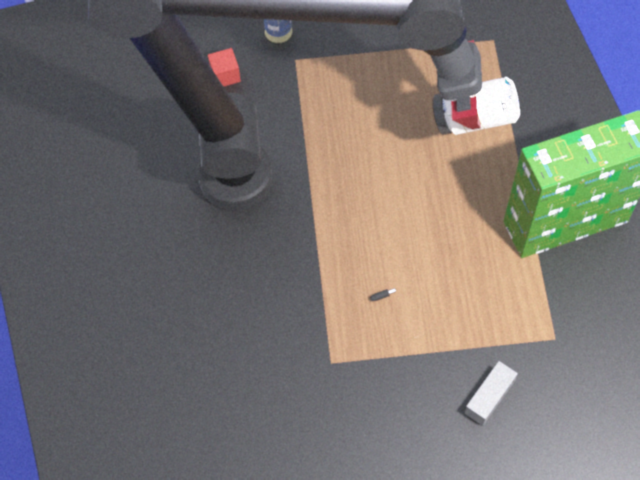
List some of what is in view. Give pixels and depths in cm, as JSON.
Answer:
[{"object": "block", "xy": [491, 393], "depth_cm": 160.3}, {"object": "box", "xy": [575, 185], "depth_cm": 156.2}]

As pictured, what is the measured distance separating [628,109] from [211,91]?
1431 mm

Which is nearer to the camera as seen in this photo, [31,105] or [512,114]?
[512,114]

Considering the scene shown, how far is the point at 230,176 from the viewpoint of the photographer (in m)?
1.689

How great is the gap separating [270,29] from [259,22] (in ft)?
0.170

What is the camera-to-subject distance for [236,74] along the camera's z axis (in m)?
1.844

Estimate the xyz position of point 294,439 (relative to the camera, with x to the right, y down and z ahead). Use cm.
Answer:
(-3.4, 26.5, 161.2)

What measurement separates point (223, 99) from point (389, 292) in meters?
0.360

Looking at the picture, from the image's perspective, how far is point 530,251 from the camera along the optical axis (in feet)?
5.606

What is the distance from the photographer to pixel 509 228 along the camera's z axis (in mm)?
1729

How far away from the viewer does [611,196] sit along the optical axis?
1.637 meters

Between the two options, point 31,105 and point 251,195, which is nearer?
point 251,195

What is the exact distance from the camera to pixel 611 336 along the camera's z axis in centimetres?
166.7

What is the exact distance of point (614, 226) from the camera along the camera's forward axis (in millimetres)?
1740

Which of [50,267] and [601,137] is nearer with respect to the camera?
[601,137]

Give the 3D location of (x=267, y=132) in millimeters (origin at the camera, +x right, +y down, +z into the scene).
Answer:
(-79, -162, 1823)

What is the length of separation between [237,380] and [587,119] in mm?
658

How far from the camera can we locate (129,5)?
1328 millimetres
